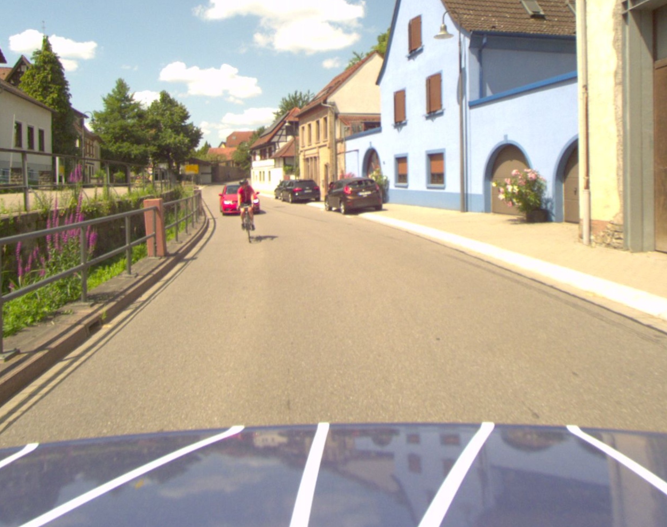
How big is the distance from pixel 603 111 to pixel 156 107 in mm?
75134

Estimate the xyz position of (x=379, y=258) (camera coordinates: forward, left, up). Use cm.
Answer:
(998, -92, 14)

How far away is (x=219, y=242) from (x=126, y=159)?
2386 inches

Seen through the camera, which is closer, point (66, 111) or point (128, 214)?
point (128, 214)

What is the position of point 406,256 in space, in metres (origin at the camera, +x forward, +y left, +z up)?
(10.06, -1.48, 0.19)

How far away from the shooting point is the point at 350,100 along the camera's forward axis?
3343cm

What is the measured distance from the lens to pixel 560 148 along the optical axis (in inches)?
483

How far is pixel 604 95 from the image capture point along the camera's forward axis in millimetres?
8271

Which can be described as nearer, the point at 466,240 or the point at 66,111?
the point at 466,240

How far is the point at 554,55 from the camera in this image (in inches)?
655

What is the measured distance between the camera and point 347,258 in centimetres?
998

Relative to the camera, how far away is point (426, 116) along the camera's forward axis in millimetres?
19532

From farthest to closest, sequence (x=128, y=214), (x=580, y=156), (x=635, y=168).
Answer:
1. (x=128, y=214)
2. (x=580, y=156)
3. (x=635, y=168)

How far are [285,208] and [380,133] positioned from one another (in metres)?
6.45

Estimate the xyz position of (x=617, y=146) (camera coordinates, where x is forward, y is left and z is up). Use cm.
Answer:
(817, -485, 201)

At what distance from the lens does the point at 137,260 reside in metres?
10.6

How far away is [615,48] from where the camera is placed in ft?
25.8

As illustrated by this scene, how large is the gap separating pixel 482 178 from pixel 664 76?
28.1 ft

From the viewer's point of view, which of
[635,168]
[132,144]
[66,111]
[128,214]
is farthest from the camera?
[132,144]

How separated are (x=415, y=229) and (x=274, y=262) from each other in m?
5.70

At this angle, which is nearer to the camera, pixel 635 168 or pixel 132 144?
pixel 635 168

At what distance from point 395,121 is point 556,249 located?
1463 centimetres

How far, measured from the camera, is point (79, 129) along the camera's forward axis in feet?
140
